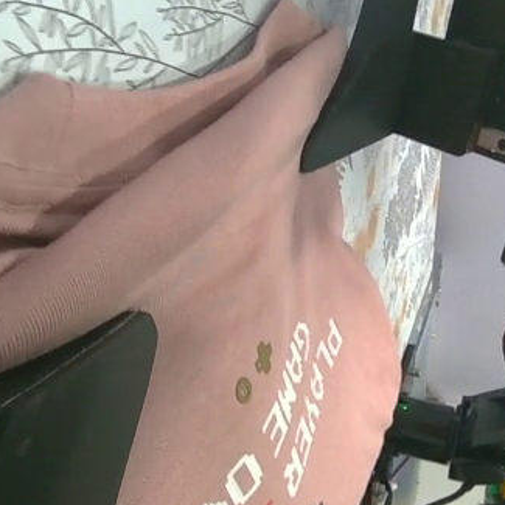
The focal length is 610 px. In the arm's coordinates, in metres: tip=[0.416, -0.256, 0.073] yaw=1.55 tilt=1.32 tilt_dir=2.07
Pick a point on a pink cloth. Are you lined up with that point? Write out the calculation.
Pink cloth: at (78, 207)
Where the gripper would land if it went straight down: (178, 304)
Offset right in the picture ≈ -0.017 m
Offset up in the picture ≈ 0.031 m
Picture right, in the arm's axes = (cos(yaw), sin(yaw)) = (cos(1.55), sin(1.55)) = (0.021, 1.000)
Picture up, in the arm's axes = (-sin(yaw), cos(yaw)) = (-1.000, 0.021)
Move = offset right × picture right + offset up × picture up = -0.017 × (0.021, 1.000) + 0.031 × (-1.000, 0.021) = (-0.031, -0.016) m
Target = tip + move = (0.416, -0.256) + (-0.031, -0.016) = (0.385, -0.272) m
Length of the move = √((-0.031)² + (-0.016)²) = 0.035 m
Lined up (within 0.02 m)? 0.035 ≥ 0.02, so no
